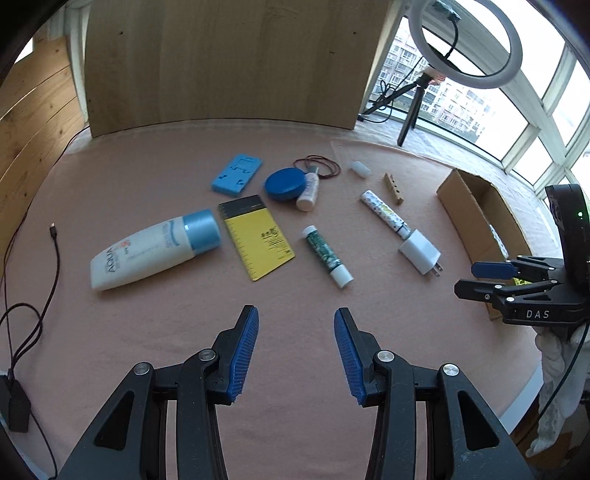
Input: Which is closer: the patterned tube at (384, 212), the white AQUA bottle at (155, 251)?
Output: white AQUA bottle
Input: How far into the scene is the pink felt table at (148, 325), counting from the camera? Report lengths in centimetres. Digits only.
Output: 15.4
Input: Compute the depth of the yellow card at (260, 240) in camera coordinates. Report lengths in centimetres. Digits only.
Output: 21.8
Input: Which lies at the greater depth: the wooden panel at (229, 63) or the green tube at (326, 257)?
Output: wooden panel
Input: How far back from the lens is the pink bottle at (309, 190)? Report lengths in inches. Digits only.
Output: 9.7
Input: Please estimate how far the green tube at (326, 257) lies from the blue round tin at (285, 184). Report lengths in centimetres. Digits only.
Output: 9.4
